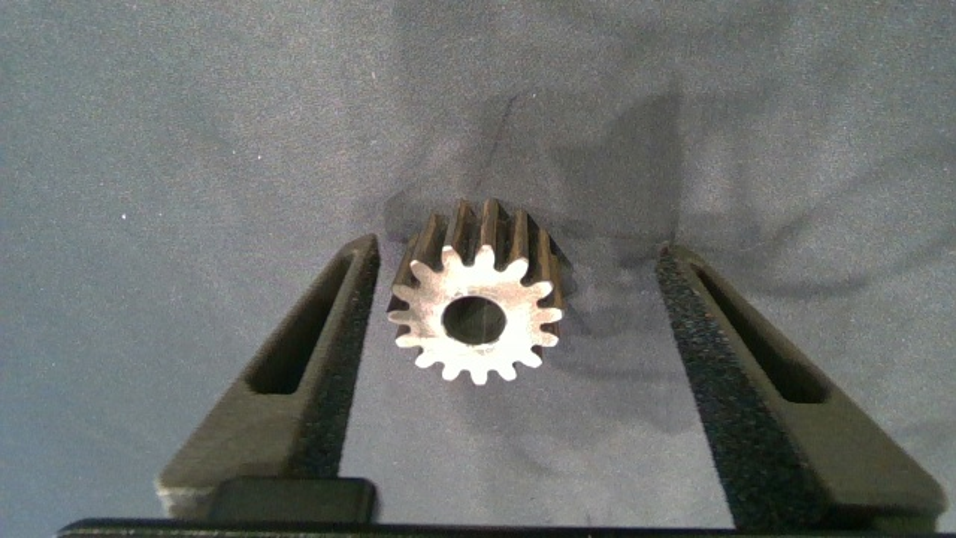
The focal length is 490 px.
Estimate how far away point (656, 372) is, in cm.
15.4
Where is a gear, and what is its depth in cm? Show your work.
Location: (475, 308)
Edge pixels: (465, 369), (495, 200)
Size in pixels = √((495 - 465)² + (369 - 200)²) = 172 px
Real size ≈ 4.3 cm
Depth = focal length · real size / size in pixels = 490 · 4.3 / 172 = 12.2 cm
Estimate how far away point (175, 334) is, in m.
0.16
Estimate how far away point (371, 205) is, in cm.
12.9
